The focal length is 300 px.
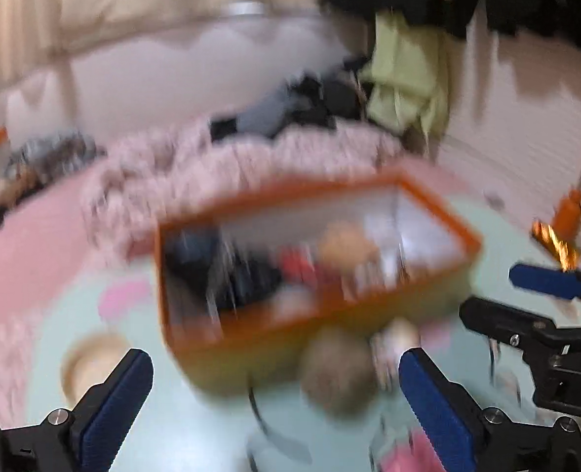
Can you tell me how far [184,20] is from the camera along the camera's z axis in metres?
0.990

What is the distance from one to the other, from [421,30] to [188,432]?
1143 mm

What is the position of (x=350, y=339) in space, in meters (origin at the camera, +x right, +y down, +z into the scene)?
(0.035, 0.059, 0.165)

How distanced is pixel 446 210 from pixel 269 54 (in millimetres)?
1244

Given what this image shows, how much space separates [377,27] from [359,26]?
386 millimetres

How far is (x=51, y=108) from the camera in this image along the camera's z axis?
96.5cm

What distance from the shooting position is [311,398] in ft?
0.515

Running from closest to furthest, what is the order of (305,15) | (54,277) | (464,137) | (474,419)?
(474,419), (54,277), (464,137), (305,15)

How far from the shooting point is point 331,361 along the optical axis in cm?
15.3

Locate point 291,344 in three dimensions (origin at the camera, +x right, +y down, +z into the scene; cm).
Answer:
(0.1, 6.4, 17.1)

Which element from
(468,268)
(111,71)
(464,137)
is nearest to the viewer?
(468,268)

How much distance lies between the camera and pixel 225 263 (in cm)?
19.7

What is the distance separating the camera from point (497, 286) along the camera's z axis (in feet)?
0.829

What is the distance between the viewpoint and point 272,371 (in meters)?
0.187

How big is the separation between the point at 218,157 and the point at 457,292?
54.6cm

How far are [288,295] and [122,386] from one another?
0.142 metres

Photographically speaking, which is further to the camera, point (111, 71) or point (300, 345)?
point (111, 71)

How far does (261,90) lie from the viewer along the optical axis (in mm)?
1256

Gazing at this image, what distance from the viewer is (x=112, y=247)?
1.412 feet

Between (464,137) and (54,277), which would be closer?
(54,277)

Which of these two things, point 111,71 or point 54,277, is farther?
point 111,71

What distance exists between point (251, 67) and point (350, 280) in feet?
4.093

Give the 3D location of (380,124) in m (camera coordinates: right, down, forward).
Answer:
(0.353, -0.439, 1.100)
